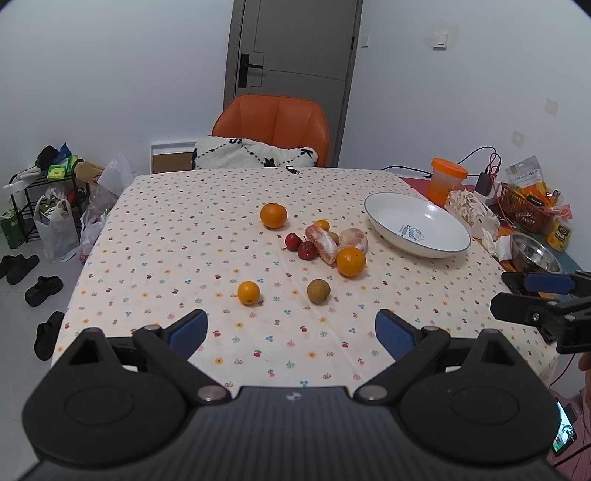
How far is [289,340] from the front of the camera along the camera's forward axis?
0.865 feet

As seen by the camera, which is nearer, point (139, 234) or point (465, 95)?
point (139, 234)

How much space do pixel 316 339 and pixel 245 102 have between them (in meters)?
1.051

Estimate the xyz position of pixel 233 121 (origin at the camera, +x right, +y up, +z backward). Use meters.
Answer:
(-0.242, 0.503, -1.009)

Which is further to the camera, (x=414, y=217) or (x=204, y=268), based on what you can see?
(x=414, y=217)

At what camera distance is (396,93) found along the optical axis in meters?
1.303

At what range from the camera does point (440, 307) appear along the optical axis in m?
0.322

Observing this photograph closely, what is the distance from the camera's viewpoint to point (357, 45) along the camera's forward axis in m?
1.538

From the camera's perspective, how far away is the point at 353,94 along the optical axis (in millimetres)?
1711

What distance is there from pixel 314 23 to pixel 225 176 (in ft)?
5.189

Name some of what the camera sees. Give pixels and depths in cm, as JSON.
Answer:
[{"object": "counter", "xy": [177, 229], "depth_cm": 40.0}, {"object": "brown round fruit", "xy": [318, 291], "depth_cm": 30.2}, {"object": "small orange", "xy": [248, 292], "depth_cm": 28.8}]

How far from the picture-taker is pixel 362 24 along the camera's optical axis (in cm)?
141.9

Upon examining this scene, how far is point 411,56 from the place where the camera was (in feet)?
3.661

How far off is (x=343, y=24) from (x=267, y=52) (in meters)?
0.604

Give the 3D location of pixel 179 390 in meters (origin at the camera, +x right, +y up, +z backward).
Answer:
(-0.030, -0.038, -0.061)

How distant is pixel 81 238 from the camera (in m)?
1.321

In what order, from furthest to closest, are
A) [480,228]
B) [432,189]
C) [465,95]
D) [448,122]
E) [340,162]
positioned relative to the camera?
1. [340,162]
2. [448,122]
3. [465,95]
4. [432,189]
5. [480,228]

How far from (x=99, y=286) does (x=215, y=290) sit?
155 mm
